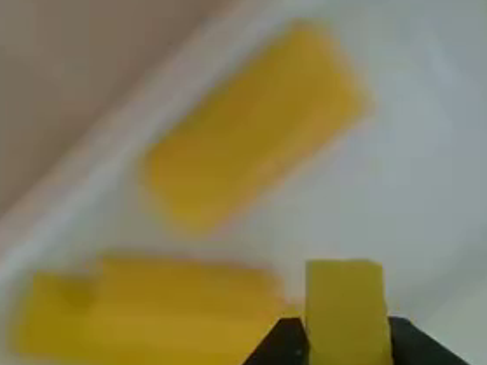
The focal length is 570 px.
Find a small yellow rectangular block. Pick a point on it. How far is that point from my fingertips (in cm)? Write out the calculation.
Where the fingertips would meet: at (337, 343), depth ≈ 10.9 cm
Small yellow rectangular block: at (344, 303), depth ≈ 9.5 cm
Ahead = object depth - fingertip depth = 9.5 - 10.9 = -1.4 cm
Right of the fingertips ≈ 0.0 cm
Down from the fingertips ≈ -0.9 cm
Total distance = √(ahead² + right² + down²) = √((-1.4)² + 0.0² + (-0.9)²) = 1.7 cm
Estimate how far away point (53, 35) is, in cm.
15.2
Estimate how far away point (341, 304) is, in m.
0.095
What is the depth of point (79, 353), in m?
0.187
